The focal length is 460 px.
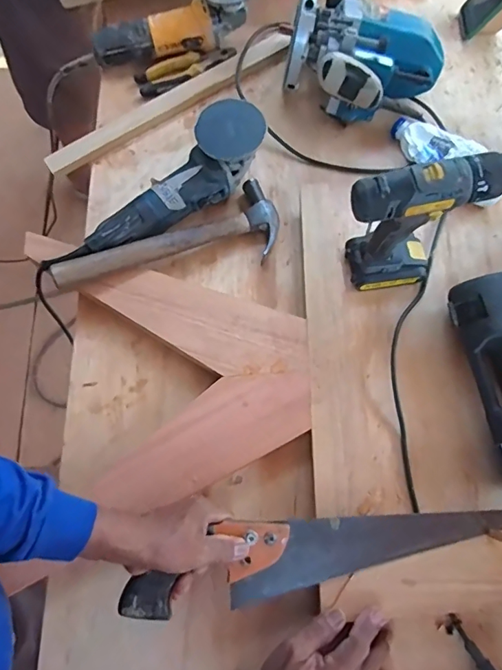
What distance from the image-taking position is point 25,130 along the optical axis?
5.223ft

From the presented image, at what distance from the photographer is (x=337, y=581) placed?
1.653ft

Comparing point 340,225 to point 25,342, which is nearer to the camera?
point 340,225

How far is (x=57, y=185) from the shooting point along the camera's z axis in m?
1.25

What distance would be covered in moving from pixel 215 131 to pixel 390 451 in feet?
1.59

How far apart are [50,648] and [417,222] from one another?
2.133 ft

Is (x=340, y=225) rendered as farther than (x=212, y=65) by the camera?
No

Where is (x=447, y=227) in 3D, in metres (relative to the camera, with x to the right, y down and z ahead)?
(0.298, -0.163, 0.692)

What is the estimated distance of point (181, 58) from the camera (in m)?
0.78

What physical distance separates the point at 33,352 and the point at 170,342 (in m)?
0.95

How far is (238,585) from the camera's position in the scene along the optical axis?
49.1cm

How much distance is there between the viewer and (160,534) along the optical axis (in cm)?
45.0

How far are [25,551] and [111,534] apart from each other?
7.2 centimetres

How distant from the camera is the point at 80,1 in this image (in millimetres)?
830

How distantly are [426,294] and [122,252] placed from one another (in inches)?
16.98

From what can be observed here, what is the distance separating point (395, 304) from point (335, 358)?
0.452 ft

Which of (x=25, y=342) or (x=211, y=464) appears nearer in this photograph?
(x=211, y=464)

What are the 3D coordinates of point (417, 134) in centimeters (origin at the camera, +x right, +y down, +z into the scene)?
(26.0, -31.4, 71.3)

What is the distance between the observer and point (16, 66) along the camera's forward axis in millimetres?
942

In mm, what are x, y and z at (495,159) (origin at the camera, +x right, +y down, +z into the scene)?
(262, -187, 488)

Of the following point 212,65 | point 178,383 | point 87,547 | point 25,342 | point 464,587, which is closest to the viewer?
point 87,547

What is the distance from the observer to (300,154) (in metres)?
0.73

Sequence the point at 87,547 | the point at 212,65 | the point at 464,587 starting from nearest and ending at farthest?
the point at 87,547 → the point at 464,587 → the point at 212,65
